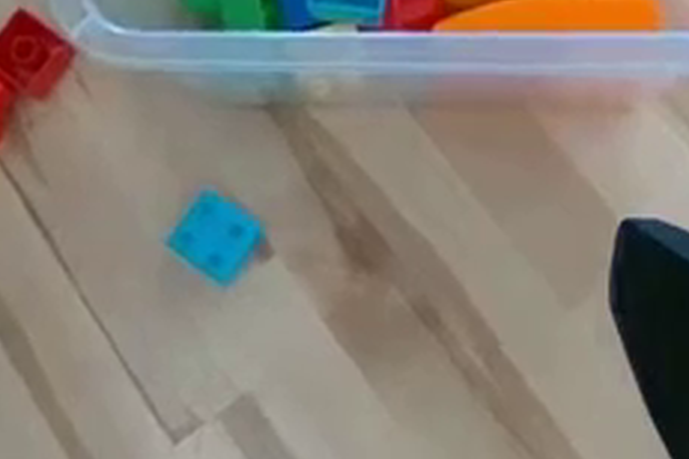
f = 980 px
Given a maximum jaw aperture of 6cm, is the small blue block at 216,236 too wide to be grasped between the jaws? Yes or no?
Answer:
no
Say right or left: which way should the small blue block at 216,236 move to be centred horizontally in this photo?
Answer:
right
